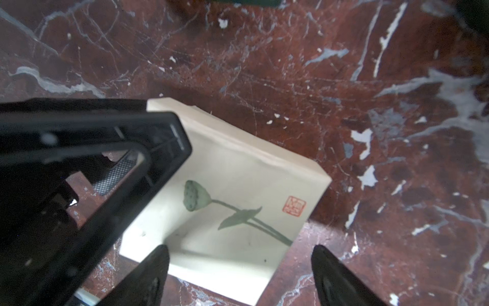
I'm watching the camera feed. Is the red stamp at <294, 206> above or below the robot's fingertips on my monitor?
In the photo, the red stamp at <294, 206> is above the robot's fingertips.
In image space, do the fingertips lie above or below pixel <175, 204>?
The fingertips appear below pixel <175, 204> in the picture.
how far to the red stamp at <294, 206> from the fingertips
Looks like 4.0 centimeters.
